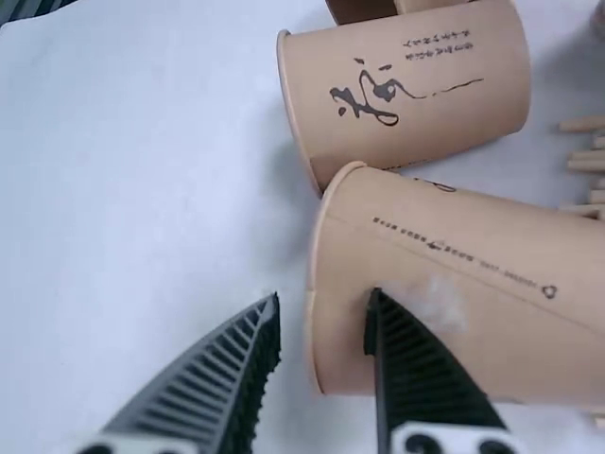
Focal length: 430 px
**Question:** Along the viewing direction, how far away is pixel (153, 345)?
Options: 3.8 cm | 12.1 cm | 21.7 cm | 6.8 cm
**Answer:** 21.7 cm

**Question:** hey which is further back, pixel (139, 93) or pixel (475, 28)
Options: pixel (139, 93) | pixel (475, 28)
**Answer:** pixel (139, 93)

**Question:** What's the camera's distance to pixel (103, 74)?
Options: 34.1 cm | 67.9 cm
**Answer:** 34.1 cm

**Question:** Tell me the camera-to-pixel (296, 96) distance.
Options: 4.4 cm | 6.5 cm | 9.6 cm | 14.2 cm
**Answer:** 14.2 cm

